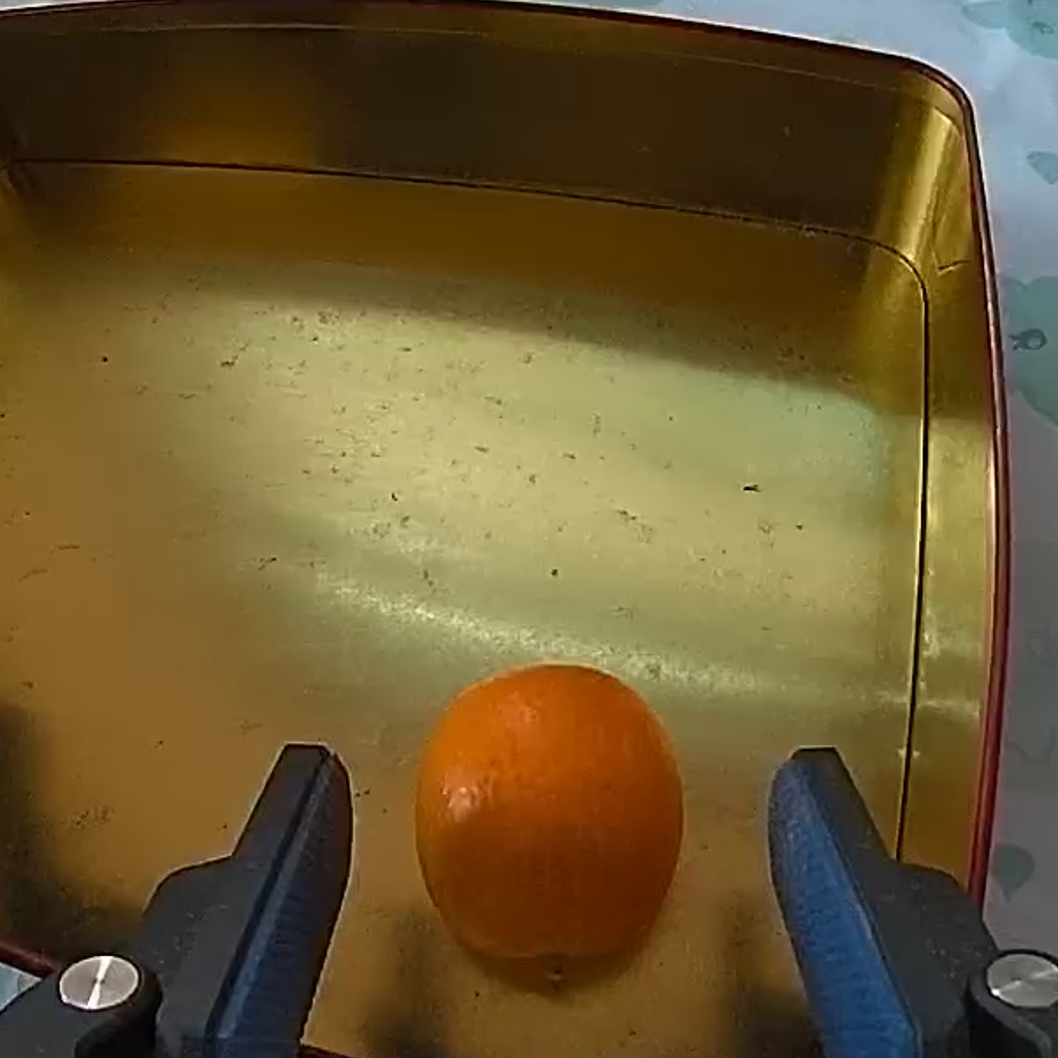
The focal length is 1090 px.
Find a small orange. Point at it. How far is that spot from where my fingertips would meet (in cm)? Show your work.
Where the fingertips would meet: at (566, 795), depth ≈ 12.9 cm
Small orange: at (549, 782), depth ≈ 13.1 cm
Forward = object depth - fingertip depth = 13.1 - 12.9 = 0.2 cm
Right of the fingertips ≈ -0.2 cm
Down from the fingertips ≈ -0.1 cm
Straight-line distance = sqrt(forward^2 + right^2 + down^2) = sqrt(0.2^2 + (-0.2)^2 + (-0.1)^2) = 0.3 cm
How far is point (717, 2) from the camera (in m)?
0.275
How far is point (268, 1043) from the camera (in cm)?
8.0
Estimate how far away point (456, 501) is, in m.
0.190
